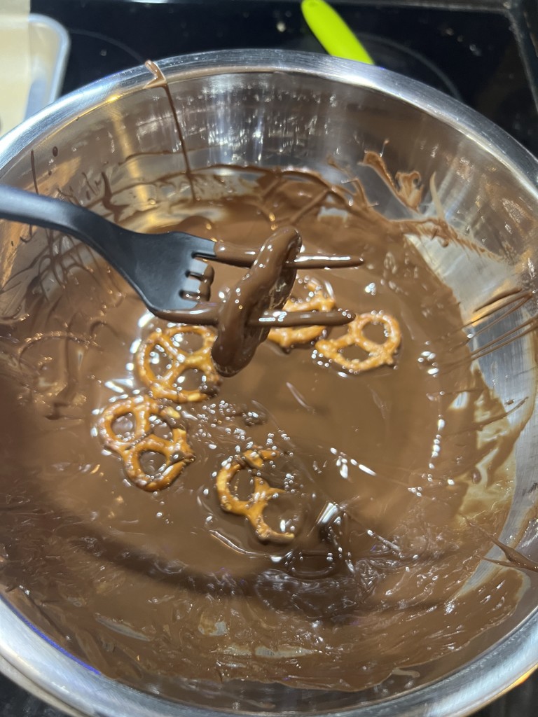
(1) Tell me the distance from the camera to the mini pretzel at (255, 498). I need it in mm.
Solution: 351 millimetres
(2) What's the z-distance of the surface at (24, 275) from the camera, in mm?
Solution: 360 millimetres
(3) How much distance separates the camera from the surface at (24, 515), in mm?
Solution: 331 millimetres
(4) For this image, determine the depth of the surface at (111, 586). I need it in mm.
Solution: 328 millimetres
(5) Estimate the camera's range to the surface at (392, 416). I need it in mm.
Solution: 379 millimetres
(6) What distance separates the surface at (24, 515) from the mini pretzel at (255, 498), in mm?
Solution: 98 millimetres
